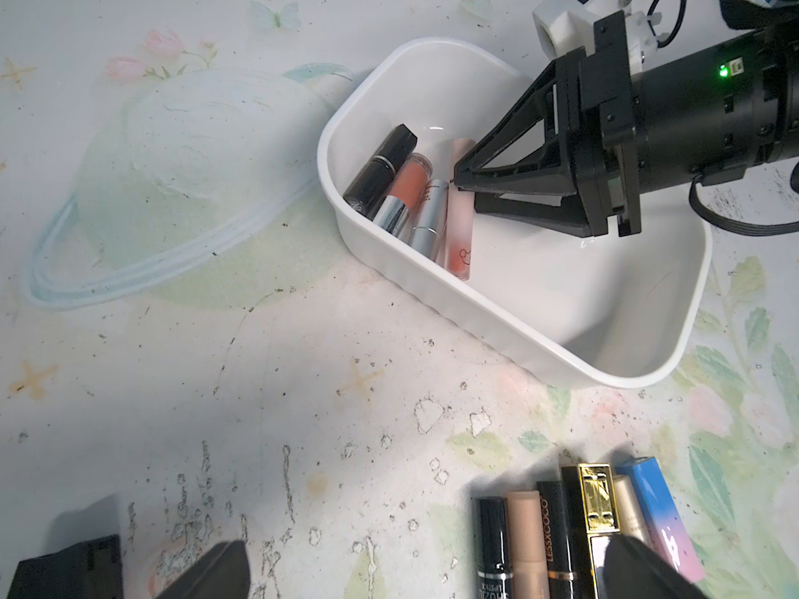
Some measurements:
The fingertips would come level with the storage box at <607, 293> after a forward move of 22 centimeters.
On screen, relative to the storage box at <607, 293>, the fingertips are lower.
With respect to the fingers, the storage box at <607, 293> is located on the right.
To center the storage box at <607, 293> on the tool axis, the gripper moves 15 centimeters right and 3 centimeters down.
